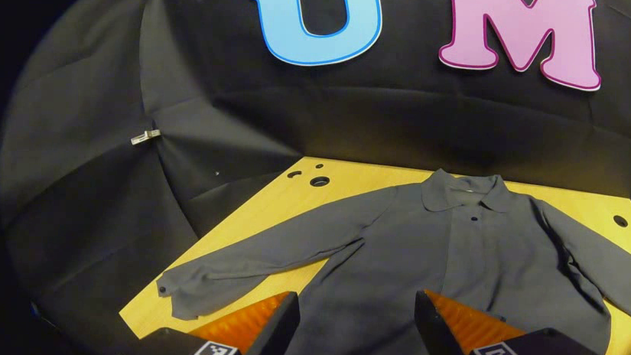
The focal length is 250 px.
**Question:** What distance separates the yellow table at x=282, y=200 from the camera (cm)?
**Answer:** 62.3 cm

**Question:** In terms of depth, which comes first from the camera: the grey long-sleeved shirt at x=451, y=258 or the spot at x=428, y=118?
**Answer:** the grey long-sleeved shirt at x=451, y=258

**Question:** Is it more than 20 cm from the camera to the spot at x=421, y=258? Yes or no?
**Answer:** yes

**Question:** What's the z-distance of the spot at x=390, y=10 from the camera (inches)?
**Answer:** 14.2 in

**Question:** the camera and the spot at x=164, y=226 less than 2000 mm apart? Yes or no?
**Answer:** yes

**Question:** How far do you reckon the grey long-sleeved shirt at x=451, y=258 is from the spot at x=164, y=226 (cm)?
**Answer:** 87.7 cm

